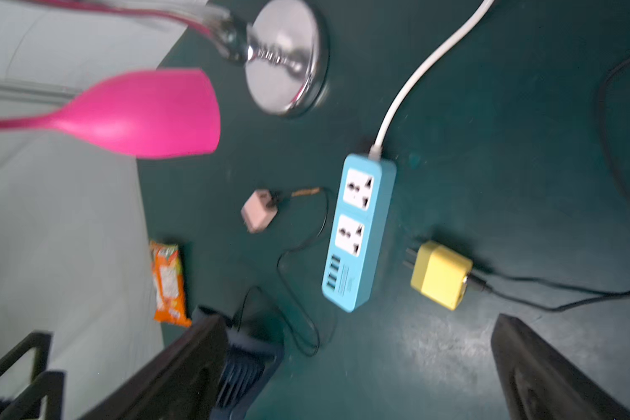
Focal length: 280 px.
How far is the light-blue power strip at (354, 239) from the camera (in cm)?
29.7
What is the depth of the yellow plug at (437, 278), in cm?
25.3
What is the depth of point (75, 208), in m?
0.66
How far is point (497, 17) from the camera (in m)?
0.25
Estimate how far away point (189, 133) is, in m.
0.28
